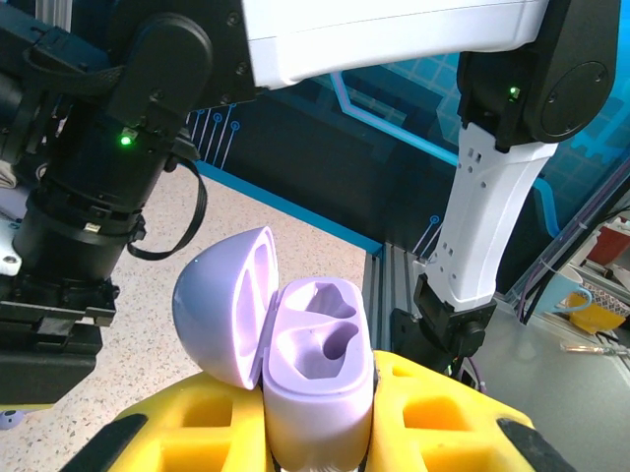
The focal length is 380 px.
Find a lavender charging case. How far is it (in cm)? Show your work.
Pixel: (300, 334)
Endpoints: (211, 247), (368, 436)
Apparent size = √((368 − 211)² + (436 − 247)²) = 246 px
Real size ≈ 4.5 cm
Distance from the camera = focal length × real size ÷ apparent size = 380 × 4.5 ÷ 246 = 7.0 cm
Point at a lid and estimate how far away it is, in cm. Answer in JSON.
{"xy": [226, 289], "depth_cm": 6.4}
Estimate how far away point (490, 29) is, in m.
0.228
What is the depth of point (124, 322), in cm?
39.8
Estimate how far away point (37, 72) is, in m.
0.170
